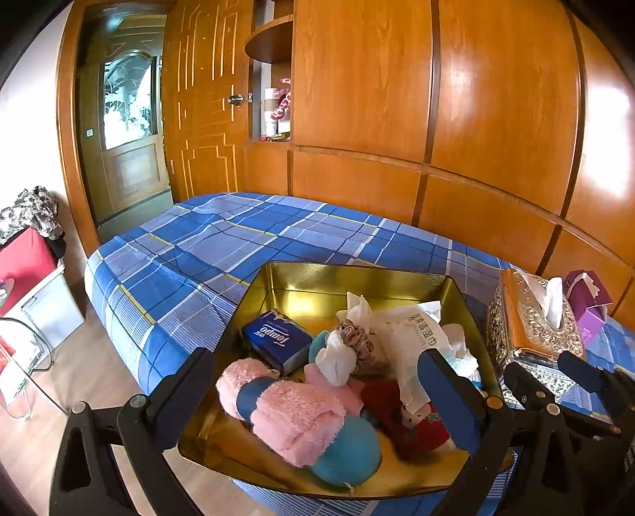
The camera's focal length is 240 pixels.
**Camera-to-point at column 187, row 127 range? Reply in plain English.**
The depth of the point at column 187, row 127 is 1.236 m.

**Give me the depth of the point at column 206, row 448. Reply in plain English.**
The distance between the lens and the point at column 206, row 448 is 0.173 m.

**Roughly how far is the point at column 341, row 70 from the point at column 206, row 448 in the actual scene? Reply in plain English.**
Measured in 3D, the distance from the point at column 341, row 70 to the point at column 206, row 448 is 0.754 m.

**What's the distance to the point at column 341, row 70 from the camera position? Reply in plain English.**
From the viewpoint of this photo, the point at column 341, row 70 is 0.445 m away.

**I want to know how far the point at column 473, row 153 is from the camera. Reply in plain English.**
The point at column 473, row 153 is at a depth of 0.412 m.

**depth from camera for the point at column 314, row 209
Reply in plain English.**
The point at column 314, row 209 sits 0.630 m from the camera.

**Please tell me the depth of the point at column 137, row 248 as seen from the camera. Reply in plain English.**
Along the camera's viewing axis, the point at column 137, row 248 is 0.470 m out.

